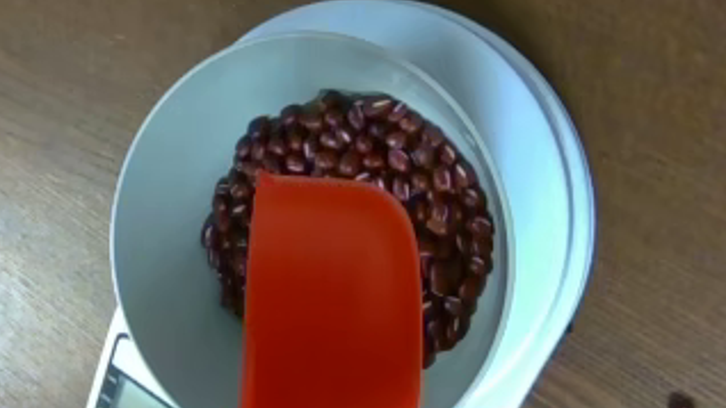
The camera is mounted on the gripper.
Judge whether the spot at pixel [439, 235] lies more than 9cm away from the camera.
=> Yes
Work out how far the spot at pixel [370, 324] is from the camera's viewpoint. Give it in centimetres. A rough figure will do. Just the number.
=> 11
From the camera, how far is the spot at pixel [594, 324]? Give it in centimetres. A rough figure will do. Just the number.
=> 26
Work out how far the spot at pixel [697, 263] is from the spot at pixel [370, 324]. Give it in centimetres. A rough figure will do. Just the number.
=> 17
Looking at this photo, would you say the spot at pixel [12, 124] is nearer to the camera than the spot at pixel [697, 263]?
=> No
